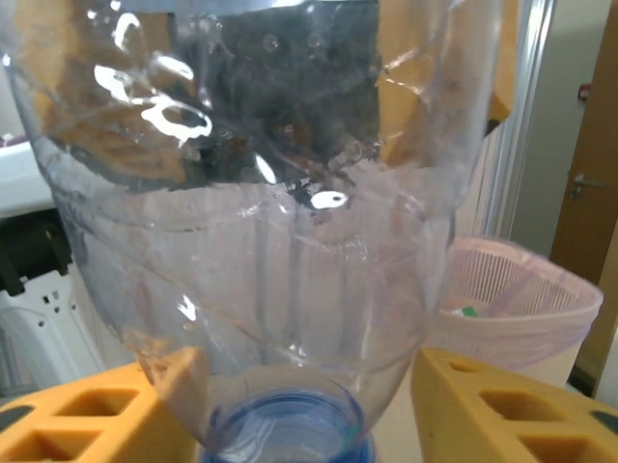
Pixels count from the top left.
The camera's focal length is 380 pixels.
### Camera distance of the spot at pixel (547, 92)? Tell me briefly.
221.3 centimetres, roughly.

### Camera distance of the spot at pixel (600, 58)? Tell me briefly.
176.1 centimetres, roughly.

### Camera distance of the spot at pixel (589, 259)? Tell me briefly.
180.4 centimetres, roughly.

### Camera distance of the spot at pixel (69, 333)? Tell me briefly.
38.4 centimetres, roughly.

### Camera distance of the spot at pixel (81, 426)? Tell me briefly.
5.9 centimetres, roughly.

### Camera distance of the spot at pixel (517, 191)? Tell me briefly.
82.5 centimetres, roughly.

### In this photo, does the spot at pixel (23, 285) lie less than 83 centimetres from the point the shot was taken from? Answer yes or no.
Yes

